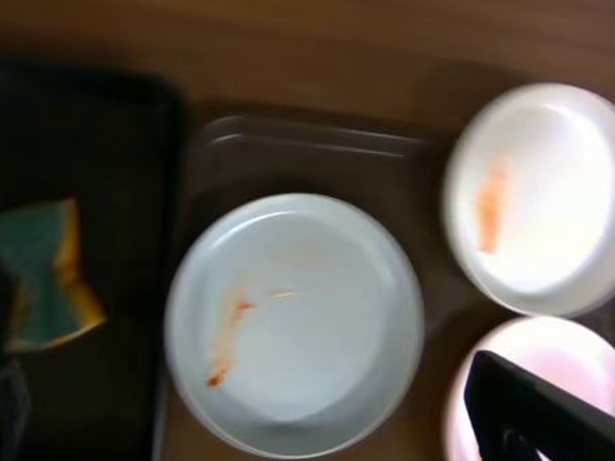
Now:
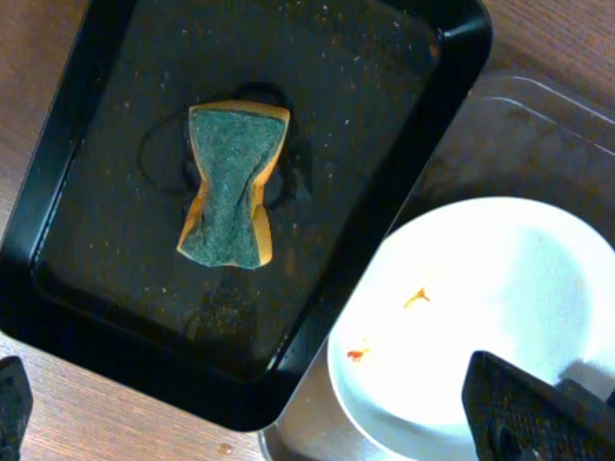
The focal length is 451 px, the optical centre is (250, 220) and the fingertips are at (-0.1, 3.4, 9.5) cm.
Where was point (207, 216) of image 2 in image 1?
[31, 303]
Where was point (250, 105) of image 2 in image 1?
[32, 204]
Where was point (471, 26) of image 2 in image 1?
[164, 98]
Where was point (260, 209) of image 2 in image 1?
[78, 283]
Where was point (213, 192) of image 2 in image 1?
[26, 281]
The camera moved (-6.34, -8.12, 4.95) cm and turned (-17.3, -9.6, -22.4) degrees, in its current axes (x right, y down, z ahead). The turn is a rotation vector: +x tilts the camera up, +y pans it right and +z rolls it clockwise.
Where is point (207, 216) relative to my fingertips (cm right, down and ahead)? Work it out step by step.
Same point in image 1: (31, 303)
Lens distortion: small
With the camera's turn undone = (31, 303) rotated by (17.3, 9.6, 22.4) degrees = (126, 96)
Parallax in y = 96 − 216 = -120 px
Pixels from centre = 96 − 220 = -124 px
Depth = (focal length × move down − pixels from centre × move ahead) ÷ parallax = (451 × (-8.12) − (-124) × 4.95) ÷ (-120) = (-3662.12 − (-613.8)) ÷ (-120) = -3048.32 ÷ (-120) = 25.4 cm
Right of the camera = (x − centre x) × depth ÷ focal length = (207 − 250) × 25.4 ÷ 451 = -2.4 cm
Down from the camera = (y − centre y) × depth ÷ focal length = (216 − 220) × 25.4 ÷ 451 = -0.2 cm
Offset = (right, down, depth) − fingertips = (-2.4, -0.2, 25.4) − (-0.1, 3.4, 9.5) = (-2.3, -3.6, 15.9) cm
Between the fingers? no
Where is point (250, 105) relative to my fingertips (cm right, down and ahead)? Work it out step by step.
Same point in image 1: (32, 204)
Lens distortion: small
With the camera's turn undone = (32, 204) rotated by (17.3, 9.6, 22.4) degrees = (153, -1)
Parallax in y = -1 − 105 = -106 px
Pixels from centre = -1 − 220 = -221 px
Depth = (focal length × move down − pixels from centre × move ahead) ÷ parallax = (451 × (-8.12) − (-221) × 4.95) ÷ (-106) = (-3662.12 − (-1093.95)) ÷ (-106) = -2568.17 ÷ (-106) = 24.2 cm
Right of the camera = (x − centre x) × depth ÷ focal length = (250 − 250) × 24.2 ÷ 451 = 0.0 cm
Down from the camera = (y − centre y) × depth ÷ focal length = (105 − 220) × 24.2 ÷ 451 = -6.2 cm
Offset = (right, down, depth) − fingertips = (0.0, -6.2, 24.2) − (-0.1, 3.4, 9.5) = (0.1, -9.6, 14.7) cm
Between the fingers? no
